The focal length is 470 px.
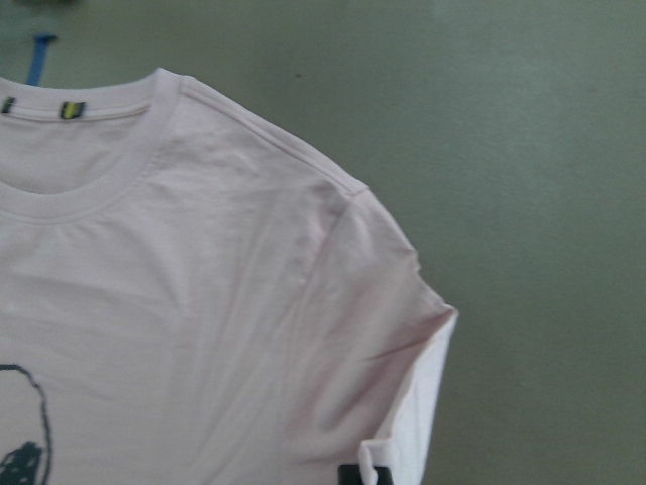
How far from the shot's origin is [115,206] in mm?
287

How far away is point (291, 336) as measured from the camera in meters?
0.253

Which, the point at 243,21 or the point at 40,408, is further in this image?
the point at 243,21

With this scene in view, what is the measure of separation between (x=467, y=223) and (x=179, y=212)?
0.167 m

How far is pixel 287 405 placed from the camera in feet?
0.804

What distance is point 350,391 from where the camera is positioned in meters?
0.242

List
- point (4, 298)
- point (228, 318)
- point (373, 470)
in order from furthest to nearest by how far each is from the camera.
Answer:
1. point (4, 298)
2. point (228, 318)
3. point (373, 470)

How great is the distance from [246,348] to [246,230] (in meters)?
0.066

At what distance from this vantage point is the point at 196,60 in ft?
1.000

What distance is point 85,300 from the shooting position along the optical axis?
0.276 m

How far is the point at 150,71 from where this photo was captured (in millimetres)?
308

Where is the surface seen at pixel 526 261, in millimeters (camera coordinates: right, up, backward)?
(106, -11, -244)

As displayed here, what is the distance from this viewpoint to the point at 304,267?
0.261 meters

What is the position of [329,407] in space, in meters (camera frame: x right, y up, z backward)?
(0.003, -0.086, -0.242)

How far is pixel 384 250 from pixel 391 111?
3.30 inches

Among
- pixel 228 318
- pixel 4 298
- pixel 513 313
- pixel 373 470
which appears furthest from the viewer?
pixel 4 298

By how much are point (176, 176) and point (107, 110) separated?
0.232 feet

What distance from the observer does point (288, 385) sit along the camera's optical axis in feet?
0.812

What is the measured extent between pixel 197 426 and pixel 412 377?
0.122 m

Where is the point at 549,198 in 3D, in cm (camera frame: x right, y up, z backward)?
(12.1, 2.3, -25.0)

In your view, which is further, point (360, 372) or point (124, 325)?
point (124, 325)

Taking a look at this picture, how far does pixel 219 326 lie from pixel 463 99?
19.1cm

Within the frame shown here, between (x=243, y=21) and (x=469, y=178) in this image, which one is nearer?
(x=469, y=178)
